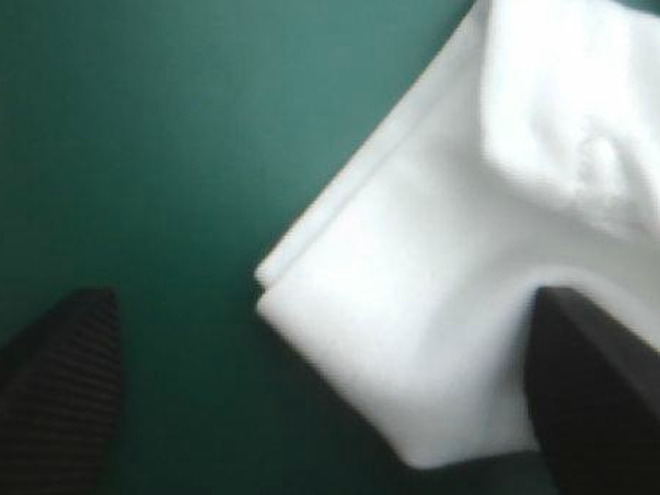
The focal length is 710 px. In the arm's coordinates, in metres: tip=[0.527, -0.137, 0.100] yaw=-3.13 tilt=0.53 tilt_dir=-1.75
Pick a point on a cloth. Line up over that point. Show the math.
Cloth: pixel (401, 235)
Where the gripper would land: (332, 337)
Gap right in the picture ≈ 0.012 m
Gap up in the picture ≈ 0.017 m
Picture right, in the arm's axes = (cos(yaw), sin(yaw)) = (cos(-3.13), sin(-3.13)) = (-1.000, -0.012)
Picture up, in the arm's axes = (-sin(yaw), cos(yaw)) = (0.012, -1.000)
Move = gap right × picture right + gap up × picture up = 0.012 × (-1.000, -0.012) + 0.017 × (0.012, -1.000) = (-0.012, -0.017) m
Goal = tip + move = (0.527, -0.137) + (-0.012, -0.017) = (0.515, -0.154) m
Distance to move = √((-0.012)² + (-0.017)²) = 0.021 m
Lined up to begin with (within 0.02 m)? 0.021 ≥ 0.02, so no
